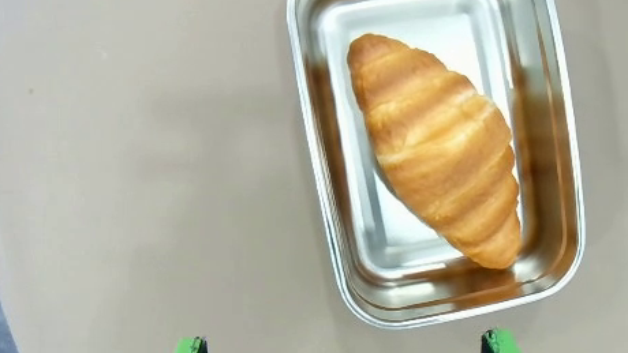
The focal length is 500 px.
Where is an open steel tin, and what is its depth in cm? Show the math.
Location: (554, 111)
Opposite edges: (308, 148), (571, 105)
Size in pixels = √((571 − 308)² + (148 − 105)²) = 266 px
True size ≈ 14.0 cm
Distance = focal length × true size ÷ size in pixels = 500 × 14.0 ÷ 266 = 26.3 cm
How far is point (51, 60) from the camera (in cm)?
26.1
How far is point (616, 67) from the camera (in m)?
0.280
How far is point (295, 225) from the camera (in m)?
0.290
